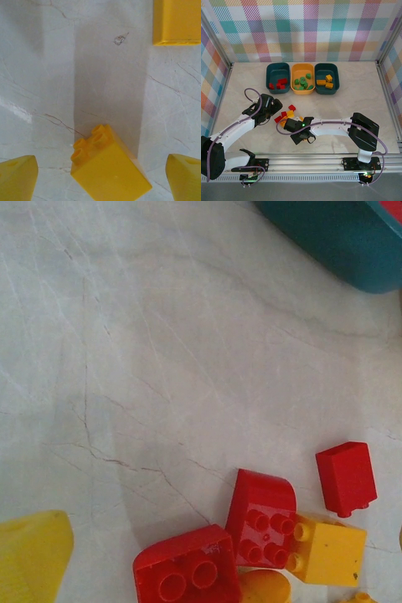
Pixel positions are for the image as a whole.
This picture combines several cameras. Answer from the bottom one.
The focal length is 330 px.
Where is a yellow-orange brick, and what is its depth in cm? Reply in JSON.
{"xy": [332, 550], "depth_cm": 17.6}
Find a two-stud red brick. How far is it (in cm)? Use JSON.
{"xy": [187, 570], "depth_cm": 15.3}
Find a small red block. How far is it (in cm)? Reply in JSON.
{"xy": [345, 477], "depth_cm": 20.4}
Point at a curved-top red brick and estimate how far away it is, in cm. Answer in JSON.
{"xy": [258, 515], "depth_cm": 16.7}
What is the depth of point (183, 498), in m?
0.17
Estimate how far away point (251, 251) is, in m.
0.20
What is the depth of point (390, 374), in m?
0.25
